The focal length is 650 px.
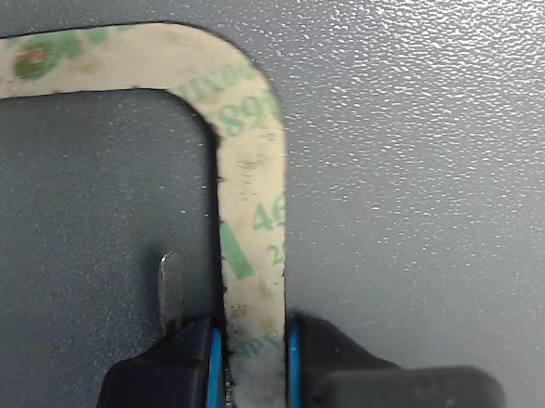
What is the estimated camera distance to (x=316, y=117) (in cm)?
10.3

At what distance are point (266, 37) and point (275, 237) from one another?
0.109 ft

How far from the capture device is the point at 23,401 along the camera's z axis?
0.13 m

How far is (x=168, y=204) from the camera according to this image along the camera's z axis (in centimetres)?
10.8

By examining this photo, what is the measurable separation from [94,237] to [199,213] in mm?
20

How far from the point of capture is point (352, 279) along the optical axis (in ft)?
0.38

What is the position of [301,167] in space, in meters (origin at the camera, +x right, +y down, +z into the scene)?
(0.005, -0.006, 0.106)

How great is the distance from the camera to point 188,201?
108 millimetres

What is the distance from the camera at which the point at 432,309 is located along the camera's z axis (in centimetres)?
11.7

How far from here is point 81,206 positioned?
0.357ft

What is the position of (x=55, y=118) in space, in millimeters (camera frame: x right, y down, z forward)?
(-37, -15, 102)

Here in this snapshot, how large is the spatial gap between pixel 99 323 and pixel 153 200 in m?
0.03

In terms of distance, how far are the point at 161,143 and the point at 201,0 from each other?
25 millimetres

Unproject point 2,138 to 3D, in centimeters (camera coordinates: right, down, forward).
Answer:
(-4.8, -1.2, 10.4)

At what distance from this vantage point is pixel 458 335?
0.12 meters

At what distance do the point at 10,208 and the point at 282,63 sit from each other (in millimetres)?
55

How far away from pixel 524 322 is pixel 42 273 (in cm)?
9.5

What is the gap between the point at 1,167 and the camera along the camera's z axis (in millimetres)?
106
